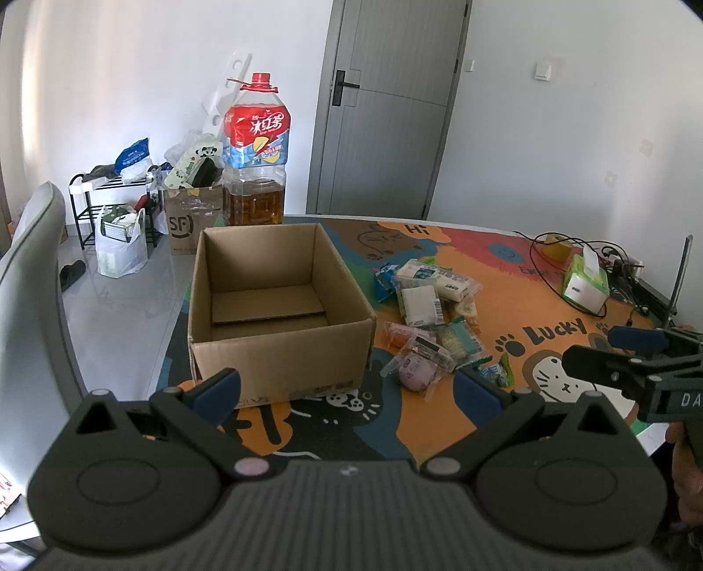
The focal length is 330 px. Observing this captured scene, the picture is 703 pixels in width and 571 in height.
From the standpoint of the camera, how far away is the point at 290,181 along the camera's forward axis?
1992 mm

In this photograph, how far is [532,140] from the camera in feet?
3.943

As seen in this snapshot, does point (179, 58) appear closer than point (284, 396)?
No

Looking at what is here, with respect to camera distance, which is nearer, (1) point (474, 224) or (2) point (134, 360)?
(2) point (134, 360)

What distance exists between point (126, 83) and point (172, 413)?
2233 mm

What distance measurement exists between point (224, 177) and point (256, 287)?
229 millimetres

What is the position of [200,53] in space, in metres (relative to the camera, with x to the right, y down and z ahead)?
(-0.851, -1.388, 1.365)

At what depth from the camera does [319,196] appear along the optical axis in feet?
6.877

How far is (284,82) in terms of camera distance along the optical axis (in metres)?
1.599

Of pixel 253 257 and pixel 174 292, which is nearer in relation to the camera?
pixel 253 257

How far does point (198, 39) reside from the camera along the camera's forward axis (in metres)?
1.305

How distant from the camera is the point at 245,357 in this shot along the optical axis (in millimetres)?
243

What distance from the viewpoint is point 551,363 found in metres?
0.405

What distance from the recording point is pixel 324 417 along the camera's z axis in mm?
303

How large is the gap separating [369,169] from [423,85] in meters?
0.682

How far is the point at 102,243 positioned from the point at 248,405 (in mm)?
1783

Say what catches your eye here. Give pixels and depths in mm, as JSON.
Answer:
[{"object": "colourful cartoon mat", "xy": [523, 301], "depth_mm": 529}, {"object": "cardboard box", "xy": [281, 347], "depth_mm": 250}]

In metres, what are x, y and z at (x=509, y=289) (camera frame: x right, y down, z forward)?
(0.300, -0.006, 0.556)
